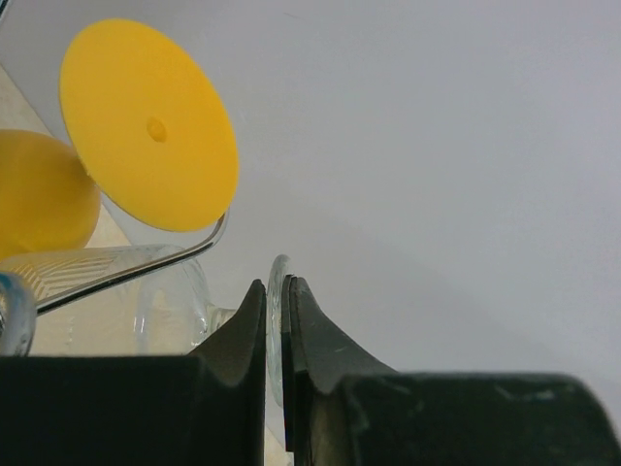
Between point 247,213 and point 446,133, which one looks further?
point 247,213

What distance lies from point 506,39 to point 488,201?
0.163 meters

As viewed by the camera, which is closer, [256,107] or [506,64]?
[506,64]

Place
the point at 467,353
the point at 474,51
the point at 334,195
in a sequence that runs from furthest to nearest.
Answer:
the point at 467,353 → the point at 334,195 → the point at 474,51

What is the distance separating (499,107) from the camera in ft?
1.290

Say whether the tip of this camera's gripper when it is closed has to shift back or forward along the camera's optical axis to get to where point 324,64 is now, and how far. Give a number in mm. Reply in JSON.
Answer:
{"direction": "forward", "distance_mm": 244}

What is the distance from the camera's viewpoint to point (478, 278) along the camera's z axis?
52.2 cm

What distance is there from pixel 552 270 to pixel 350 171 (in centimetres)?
26.1

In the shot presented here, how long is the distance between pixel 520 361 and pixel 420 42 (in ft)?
1.513

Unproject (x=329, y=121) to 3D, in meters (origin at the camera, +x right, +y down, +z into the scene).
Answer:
(0.018, -0.112, 0.427)

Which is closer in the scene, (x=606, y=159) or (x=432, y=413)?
(x=432, y=413)

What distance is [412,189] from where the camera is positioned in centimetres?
46.2

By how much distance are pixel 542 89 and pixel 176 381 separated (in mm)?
429

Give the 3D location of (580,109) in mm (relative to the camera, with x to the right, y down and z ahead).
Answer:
(237, -109, 384)

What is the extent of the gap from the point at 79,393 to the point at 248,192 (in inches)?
18.58

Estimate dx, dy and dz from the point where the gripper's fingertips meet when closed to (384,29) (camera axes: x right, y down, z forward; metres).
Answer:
(0.074, -0.196, 0.218)

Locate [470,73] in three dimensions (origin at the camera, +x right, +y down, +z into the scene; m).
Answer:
(0.140, -0.141, 0.379)

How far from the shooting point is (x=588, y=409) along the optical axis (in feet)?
0.110

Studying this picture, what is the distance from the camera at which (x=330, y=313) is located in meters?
0.605

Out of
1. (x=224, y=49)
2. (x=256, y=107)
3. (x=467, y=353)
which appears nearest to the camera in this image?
(x=224, y=49)

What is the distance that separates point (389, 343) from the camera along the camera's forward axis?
0.628 metres

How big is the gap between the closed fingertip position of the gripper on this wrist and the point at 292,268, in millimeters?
414

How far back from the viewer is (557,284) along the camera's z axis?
51.0 cm

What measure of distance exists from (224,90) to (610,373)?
0.616 metres

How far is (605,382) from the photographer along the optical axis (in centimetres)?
59.8

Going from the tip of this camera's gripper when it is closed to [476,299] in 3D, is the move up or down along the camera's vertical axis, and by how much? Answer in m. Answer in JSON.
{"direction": "down", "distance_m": 0.065}

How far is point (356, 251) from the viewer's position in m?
0.528
